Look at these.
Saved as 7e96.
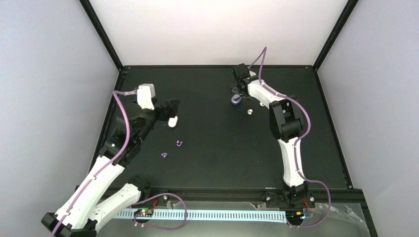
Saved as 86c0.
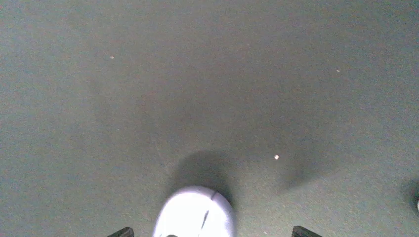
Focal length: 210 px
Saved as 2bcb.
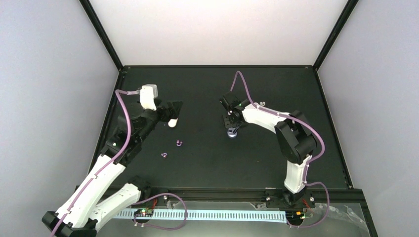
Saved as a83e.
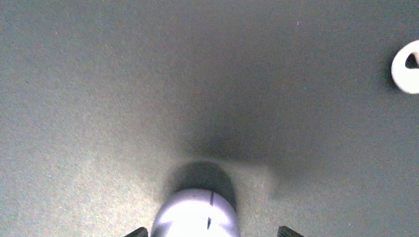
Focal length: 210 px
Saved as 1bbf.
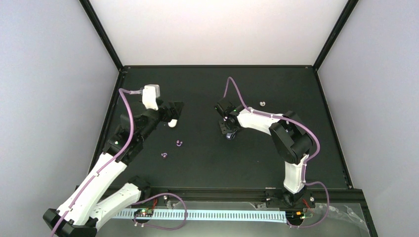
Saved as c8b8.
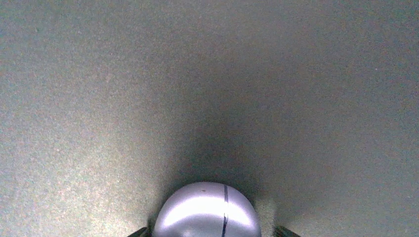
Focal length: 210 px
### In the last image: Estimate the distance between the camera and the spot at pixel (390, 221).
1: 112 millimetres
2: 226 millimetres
1

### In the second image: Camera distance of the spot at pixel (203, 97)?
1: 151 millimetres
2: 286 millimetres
1

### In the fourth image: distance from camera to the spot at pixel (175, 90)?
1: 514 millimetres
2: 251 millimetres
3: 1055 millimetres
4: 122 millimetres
4

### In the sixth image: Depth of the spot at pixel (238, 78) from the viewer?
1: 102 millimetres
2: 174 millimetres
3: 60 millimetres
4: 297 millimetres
1

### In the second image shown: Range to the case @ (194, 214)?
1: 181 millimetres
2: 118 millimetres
2

